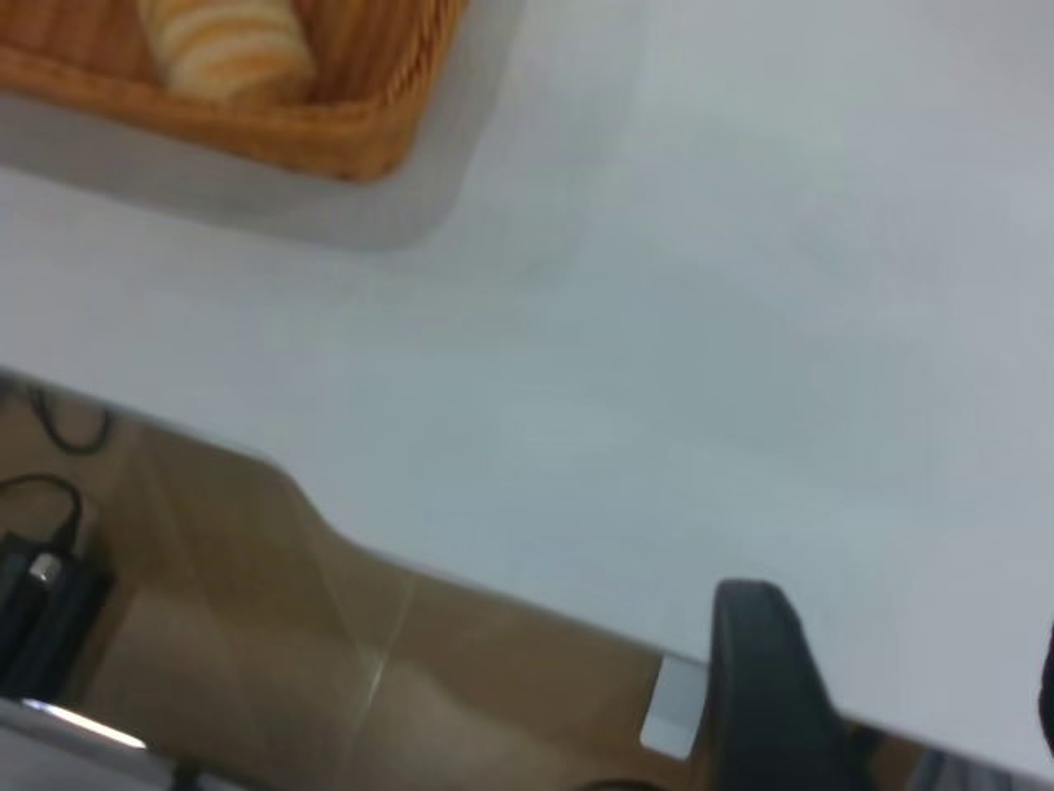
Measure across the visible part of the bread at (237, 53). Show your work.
Physical size ≈ 6.8 cm
Opposite edges: (150, 53), (310, 53)
Size in pixels = 310 - 150 = 160 px
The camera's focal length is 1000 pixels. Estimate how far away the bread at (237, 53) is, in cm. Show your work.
Depth = focal length · physical size / size in pixels = 1000 · 6.8 / 160 = 42.5 cm
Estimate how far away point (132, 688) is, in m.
1.381
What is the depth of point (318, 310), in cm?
45.1
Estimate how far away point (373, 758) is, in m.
1.351
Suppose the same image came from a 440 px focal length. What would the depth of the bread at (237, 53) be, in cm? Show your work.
Depth = focal length · physical size / size in pixels = 440 · 6.8 / 160 = 18.7 cm
